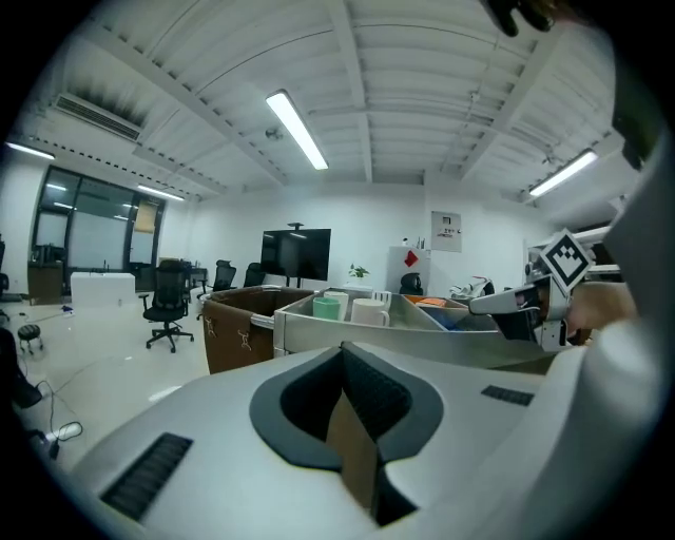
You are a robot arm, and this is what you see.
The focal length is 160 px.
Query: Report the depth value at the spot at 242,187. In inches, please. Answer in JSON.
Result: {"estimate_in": 125}
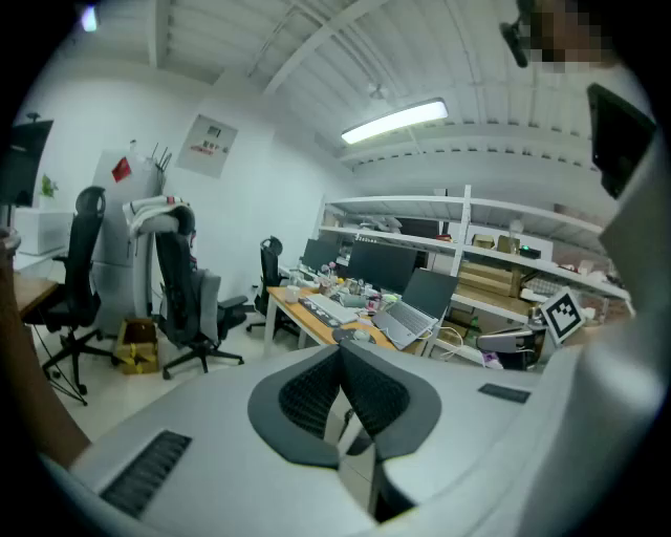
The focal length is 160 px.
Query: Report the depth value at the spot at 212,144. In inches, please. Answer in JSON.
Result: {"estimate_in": 43}
